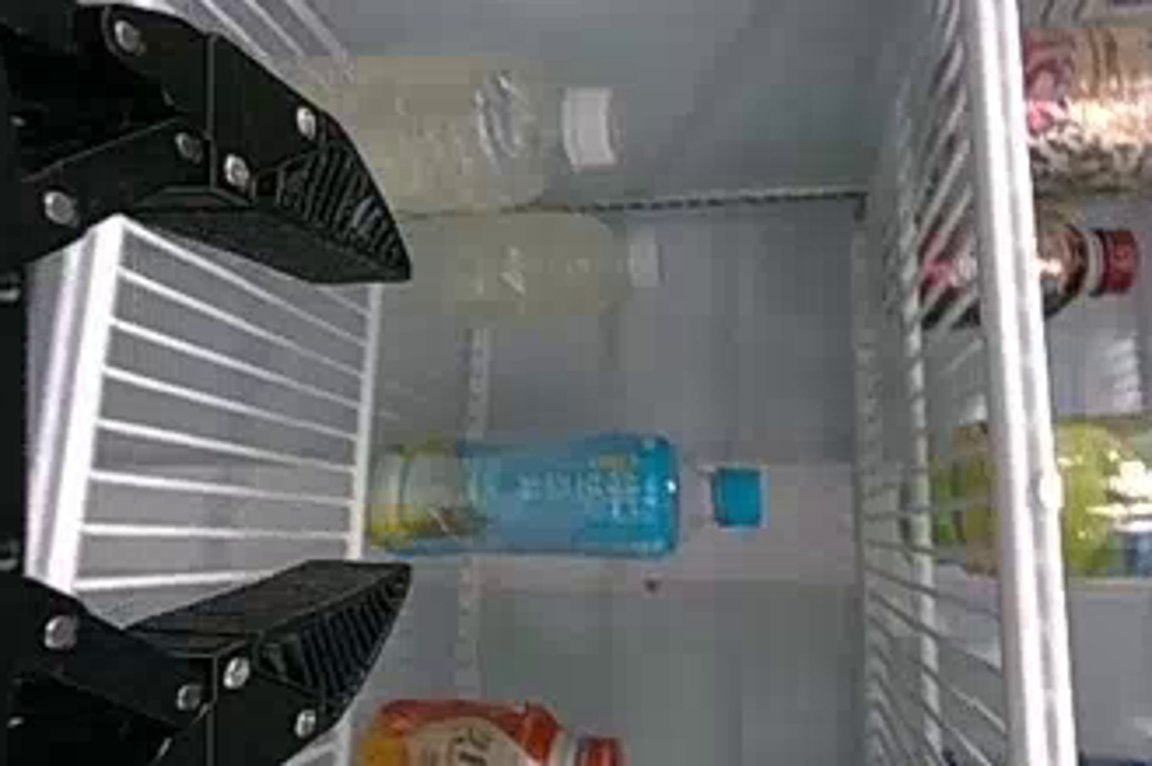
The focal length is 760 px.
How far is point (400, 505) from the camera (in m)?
0.40
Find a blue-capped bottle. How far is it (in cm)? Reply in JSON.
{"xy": [597, 498], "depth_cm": 37.5}
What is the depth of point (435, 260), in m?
0.42
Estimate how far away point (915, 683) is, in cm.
36.1
